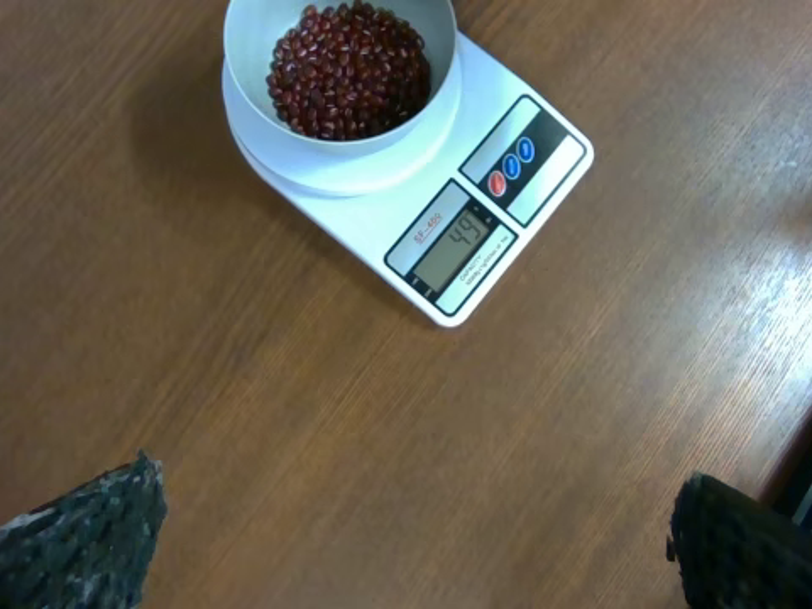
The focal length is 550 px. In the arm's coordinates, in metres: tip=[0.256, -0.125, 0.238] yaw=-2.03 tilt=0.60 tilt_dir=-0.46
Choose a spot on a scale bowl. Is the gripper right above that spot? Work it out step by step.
Scale bowl: pixel (251, 32)
Going straight down, the gripper lands at: (423, 418)
Gap right in the image ≈ -0.097 m
Gap up in the image ≈ 0.209 m
Image right, in the arm's axes = (cos(yaw), sin(yaw)) = (cos(-2.03), sin(-2.03)) = (-0.443, -0.896)
Image up, in the arm's axes = (-sin(yaw), cos(yaw)) = (0.896, -0.443)
Move = gap right × image right + gap up × image up = -0.097 × (-0.443, -0.896) + 0.209 × (0.896, -0.443) = (0.230, -0.006) m
Goal = tip + move = (0.256, -0.125) + (0.230, -0.006) = (0.486, -0.131) m
Distance to move = √(0.230² + (-0.006)²) = 0.230 m
Lined up (within 0.02 m)? 0.230 ≥ 0.02, so no
